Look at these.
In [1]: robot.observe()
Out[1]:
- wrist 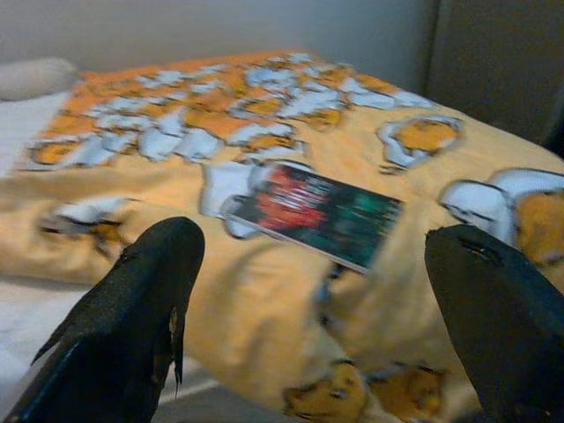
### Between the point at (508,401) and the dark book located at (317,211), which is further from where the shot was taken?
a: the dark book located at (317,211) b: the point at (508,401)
a: the dark book located at (317,211)

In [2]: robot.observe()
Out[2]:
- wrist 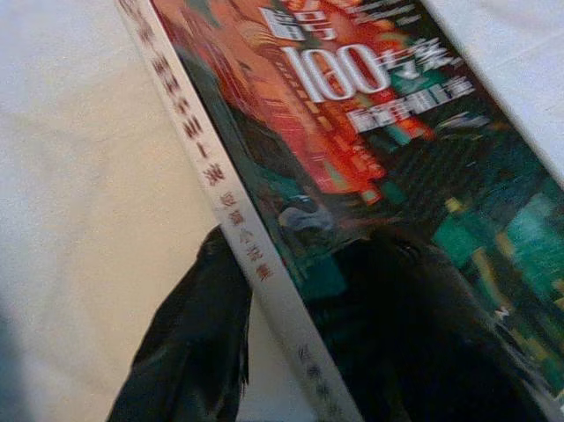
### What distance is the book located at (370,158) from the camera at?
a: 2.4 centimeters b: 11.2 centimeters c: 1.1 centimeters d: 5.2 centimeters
b: 11.2 centimeters

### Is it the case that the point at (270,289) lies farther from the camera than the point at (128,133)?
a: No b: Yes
a: No

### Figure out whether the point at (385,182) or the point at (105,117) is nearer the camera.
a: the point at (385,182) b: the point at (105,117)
a: the point at (385,182)

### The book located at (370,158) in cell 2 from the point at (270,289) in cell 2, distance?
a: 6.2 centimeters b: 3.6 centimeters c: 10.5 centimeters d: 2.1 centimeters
a: 6.2 centimeters

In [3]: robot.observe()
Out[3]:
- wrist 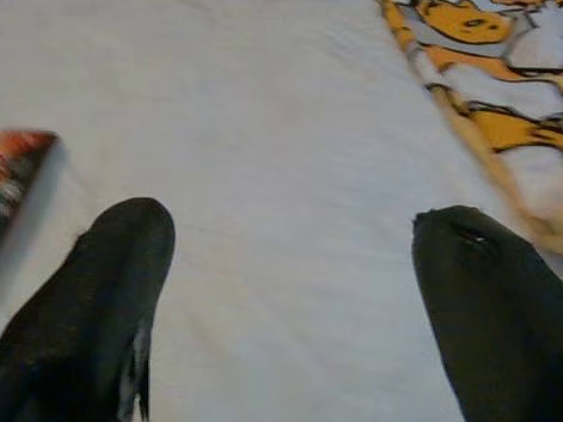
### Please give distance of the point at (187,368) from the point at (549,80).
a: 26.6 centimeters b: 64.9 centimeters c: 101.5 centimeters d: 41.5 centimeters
d: 41.5 centimeters

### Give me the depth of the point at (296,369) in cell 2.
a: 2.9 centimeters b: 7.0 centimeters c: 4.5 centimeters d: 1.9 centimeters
b: 7.0 centimeters

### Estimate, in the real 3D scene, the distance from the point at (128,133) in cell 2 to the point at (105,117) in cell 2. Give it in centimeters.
1.4 centimeters

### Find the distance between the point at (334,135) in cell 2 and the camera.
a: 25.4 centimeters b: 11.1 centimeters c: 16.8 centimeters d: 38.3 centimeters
b: 11.1 centimeters

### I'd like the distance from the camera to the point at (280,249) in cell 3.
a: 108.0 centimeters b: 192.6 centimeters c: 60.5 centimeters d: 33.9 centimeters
d: 33.9 centimeters

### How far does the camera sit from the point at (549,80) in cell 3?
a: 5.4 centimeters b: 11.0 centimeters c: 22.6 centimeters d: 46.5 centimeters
d: 46.5 centimeters

